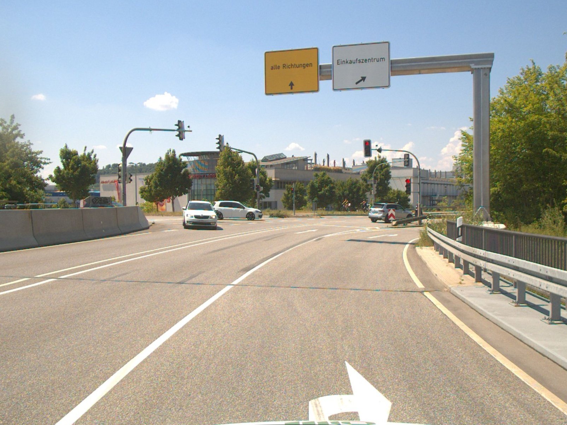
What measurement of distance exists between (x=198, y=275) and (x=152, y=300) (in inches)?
134

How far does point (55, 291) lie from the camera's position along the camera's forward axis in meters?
10.1

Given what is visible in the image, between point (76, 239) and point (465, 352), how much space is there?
18.1m

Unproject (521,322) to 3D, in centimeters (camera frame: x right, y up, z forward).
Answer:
(312, -138, 744)

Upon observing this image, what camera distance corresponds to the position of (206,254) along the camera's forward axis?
17.6m

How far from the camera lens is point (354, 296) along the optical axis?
33.4 feet

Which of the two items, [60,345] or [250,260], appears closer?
[60,345]

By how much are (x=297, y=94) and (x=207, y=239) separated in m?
8.17

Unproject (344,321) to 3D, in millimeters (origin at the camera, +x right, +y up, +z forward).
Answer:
(846, -1442, 7955)

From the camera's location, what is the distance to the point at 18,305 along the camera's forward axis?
28.3 feet

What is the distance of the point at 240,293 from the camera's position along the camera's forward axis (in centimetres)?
1030

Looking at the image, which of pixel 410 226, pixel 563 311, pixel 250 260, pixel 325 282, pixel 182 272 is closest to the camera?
pixel 563 311

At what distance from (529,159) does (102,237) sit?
19332mm

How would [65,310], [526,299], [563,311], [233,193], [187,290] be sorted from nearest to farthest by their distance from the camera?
[563,311] → [65,310] → [526,299] → [187,290] → [233,193]

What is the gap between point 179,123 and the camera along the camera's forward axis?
138 ft

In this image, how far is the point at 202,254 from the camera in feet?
57.5

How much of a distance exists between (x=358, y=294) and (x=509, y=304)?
8.59ft

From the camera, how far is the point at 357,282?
12.0 metres

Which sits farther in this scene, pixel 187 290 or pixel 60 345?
pixel 187 290

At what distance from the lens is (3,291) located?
32.9 feet

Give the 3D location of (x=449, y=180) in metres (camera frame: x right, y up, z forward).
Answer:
(9.16, 1.69, 31.29)

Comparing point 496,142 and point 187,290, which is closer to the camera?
point 187,290

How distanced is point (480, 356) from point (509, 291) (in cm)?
438
